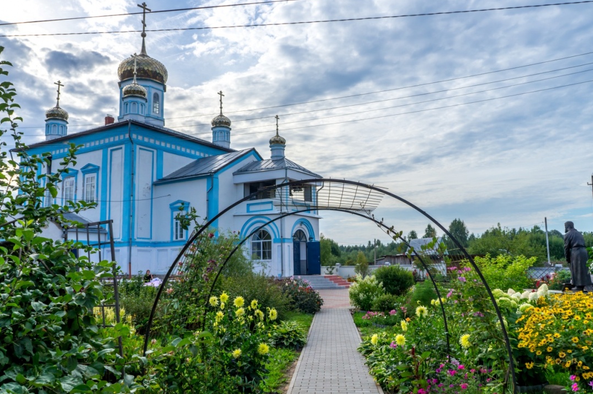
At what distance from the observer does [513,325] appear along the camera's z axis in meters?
5.32

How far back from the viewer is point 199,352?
4.64m

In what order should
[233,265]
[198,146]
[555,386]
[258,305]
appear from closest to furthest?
[555,386] < [258,305] < [233,265] < [198,146]

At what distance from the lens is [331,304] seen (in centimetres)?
1710

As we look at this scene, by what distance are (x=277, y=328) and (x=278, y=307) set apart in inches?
58.8

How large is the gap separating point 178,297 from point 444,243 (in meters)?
3.27

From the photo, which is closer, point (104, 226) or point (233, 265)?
point (233, 265)

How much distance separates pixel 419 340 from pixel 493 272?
6344mm

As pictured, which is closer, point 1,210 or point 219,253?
point 1,210

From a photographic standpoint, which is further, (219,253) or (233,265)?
(233,265)

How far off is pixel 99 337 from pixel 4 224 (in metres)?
0.89

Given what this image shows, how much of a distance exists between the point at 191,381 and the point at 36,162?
8.03ft

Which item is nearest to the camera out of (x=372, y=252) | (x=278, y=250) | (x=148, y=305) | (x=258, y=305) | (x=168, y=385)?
(x=168, y=385)

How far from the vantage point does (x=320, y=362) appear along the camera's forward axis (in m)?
7.93

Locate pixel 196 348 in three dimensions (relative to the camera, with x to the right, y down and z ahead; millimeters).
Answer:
(-911, 1376, 4104)

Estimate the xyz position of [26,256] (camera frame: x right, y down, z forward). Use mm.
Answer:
(-1530, 336, 2559)

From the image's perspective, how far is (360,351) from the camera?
865cm

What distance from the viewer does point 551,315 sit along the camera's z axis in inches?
191

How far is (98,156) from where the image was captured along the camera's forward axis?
1030 inches

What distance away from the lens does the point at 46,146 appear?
28143mm

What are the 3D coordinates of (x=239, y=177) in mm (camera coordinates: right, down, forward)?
(-3096, -1081, 24728)

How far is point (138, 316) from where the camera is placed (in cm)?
971

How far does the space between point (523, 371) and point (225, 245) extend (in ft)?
15.7
